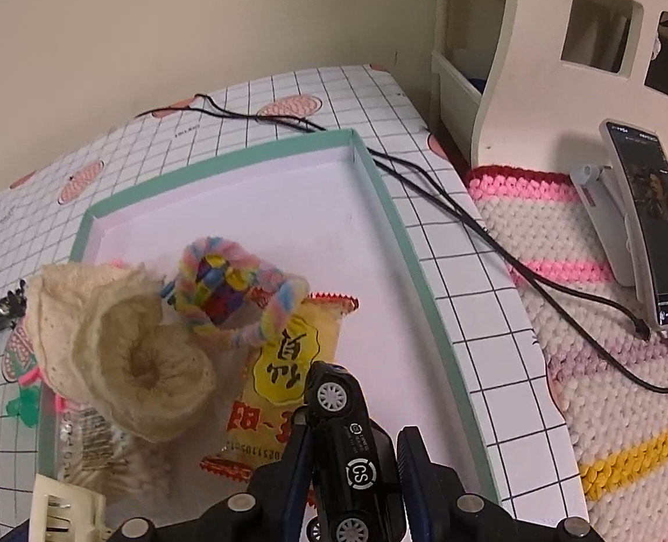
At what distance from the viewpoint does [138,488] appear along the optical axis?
0.393 feet

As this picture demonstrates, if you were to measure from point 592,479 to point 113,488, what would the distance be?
0.788 feet

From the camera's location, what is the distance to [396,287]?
0.200 m

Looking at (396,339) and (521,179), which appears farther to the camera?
(521,179)

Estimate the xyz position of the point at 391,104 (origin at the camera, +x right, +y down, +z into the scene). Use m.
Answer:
(0.056, -0.174, 0.339)

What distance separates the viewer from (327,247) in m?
0.223

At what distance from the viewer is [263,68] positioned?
1.435 feet

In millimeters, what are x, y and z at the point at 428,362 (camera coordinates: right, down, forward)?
(47, 45, 169)

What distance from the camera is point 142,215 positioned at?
10.40 inches

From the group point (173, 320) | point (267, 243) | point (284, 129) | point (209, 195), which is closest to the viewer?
point (173, 320)

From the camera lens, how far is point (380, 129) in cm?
30.7

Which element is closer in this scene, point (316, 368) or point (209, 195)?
point (316, 368)

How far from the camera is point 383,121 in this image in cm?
31.7

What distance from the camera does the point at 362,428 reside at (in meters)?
0.102

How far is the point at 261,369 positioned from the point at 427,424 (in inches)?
3.22

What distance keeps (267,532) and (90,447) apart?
0.426 feet

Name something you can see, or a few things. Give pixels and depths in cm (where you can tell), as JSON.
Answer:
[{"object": "clip", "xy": [59, 531]}, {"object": "black cable", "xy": [460, 205]}, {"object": "stand", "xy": [605, 222], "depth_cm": 22.4}, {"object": "black toy car", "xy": [352, 467], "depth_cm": 9.3}, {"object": "tray", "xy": [379, 205], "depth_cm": 22.3}]

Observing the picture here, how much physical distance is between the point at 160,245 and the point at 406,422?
0.674 feet
